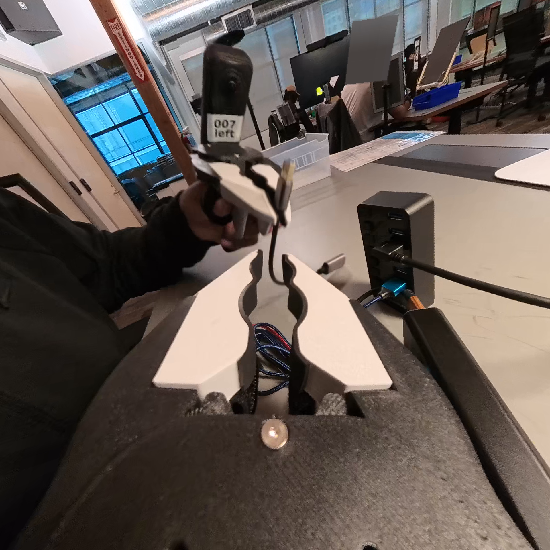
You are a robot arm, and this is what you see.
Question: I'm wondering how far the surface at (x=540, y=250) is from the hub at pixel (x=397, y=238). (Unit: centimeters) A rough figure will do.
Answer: 17 cm

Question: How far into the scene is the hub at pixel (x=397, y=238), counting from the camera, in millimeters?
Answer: 177 mm

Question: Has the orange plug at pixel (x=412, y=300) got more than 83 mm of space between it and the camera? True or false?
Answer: true

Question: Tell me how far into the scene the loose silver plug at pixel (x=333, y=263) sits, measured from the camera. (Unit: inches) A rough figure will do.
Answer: 11 in

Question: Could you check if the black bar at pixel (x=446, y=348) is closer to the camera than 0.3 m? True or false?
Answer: true

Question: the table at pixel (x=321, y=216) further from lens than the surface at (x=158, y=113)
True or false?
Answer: false

